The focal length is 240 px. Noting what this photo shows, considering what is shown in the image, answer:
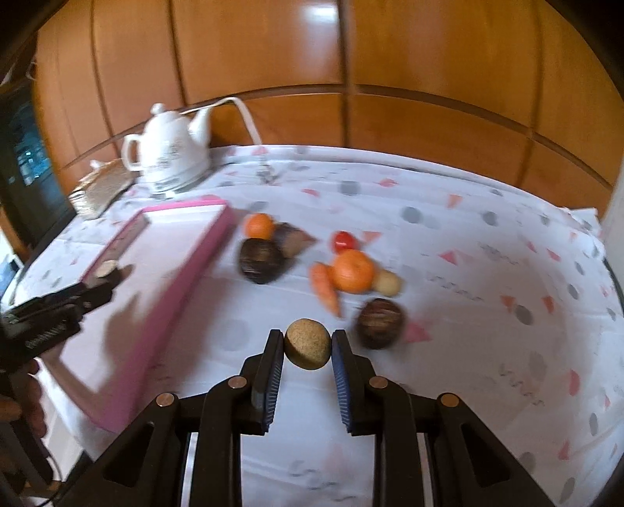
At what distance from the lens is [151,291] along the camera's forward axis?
23.2cm

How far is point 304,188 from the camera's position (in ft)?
1.12

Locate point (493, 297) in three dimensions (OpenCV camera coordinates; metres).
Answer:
(0.207, 0.028, 0.207)

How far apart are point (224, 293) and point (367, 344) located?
0.14 m

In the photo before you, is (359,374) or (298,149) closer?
(359,374)

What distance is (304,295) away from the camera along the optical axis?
223 millimetres

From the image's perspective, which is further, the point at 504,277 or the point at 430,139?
the point at 430,139

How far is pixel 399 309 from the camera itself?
18.4cm

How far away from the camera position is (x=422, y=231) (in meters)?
0.28

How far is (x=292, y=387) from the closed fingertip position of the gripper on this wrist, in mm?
60

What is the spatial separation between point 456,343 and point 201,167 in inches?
20.02

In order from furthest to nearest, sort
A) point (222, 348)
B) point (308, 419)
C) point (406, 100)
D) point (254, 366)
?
point (406, 100) → point (222, 348) → point (308, 419) → point (254, 366)

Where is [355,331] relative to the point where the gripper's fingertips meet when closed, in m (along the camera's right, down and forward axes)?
(0.039, 0.013, 0.064)

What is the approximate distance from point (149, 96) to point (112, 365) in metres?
0.64

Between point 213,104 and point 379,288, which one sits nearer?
point 379,288

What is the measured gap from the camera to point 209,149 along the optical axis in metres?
0.48

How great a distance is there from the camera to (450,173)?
37.7 centimetres

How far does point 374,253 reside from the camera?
26.2cm

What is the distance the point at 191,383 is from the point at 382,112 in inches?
19.12

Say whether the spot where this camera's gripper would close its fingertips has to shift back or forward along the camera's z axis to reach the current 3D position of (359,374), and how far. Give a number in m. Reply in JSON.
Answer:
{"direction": "back", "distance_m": 0.048}

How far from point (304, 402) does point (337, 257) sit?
0.13 m

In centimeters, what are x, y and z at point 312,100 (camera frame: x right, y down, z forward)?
(0.9, -32.6, 36.9)

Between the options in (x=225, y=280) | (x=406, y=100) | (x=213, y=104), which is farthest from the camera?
(x=213, y=104)

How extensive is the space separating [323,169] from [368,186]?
0.404ft

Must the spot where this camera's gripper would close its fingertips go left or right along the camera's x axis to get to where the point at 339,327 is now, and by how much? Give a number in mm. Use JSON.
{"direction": "right", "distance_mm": 26}

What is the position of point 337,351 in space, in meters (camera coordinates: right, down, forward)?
(0.013, 0.034, 0.099)

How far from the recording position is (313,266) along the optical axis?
226 mm
